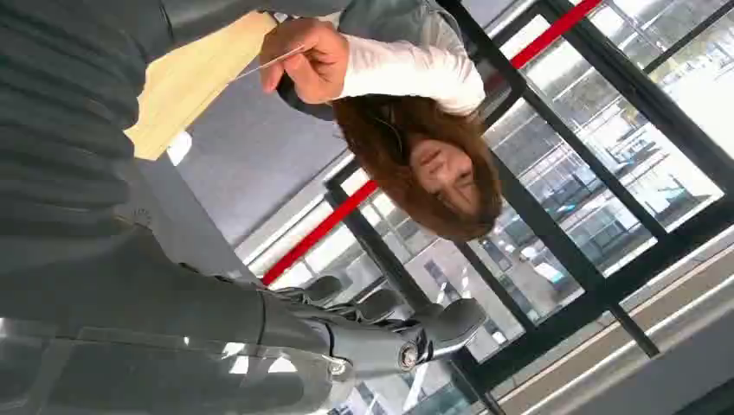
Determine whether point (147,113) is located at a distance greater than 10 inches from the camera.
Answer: Yes.
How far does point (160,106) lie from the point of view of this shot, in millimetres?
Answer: About 648 millimetres.
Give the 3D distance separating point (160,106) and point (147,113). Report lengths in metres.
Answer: About 0.025 metres.
